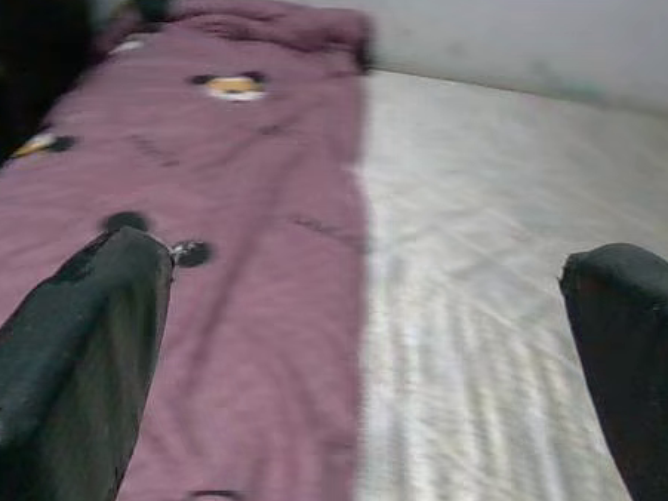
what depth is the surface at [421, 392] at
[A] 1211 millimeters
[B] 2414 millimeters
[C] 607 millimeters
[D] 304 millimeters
[C]
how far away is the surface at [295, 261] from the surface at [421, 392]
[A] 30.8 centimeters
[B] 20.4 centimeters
[B]
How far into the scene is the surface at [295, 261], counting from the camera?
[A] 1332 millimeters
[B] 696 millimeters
[B]
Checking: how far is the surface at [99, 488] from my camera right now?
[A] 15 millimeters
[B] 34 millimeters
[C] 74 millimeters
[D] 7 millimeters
[C]
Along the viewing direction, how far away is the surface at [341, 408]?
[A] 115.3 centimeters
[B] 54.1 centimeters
[B]
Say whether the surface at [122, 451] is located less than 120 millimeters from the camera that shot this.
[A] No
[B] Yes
[B]
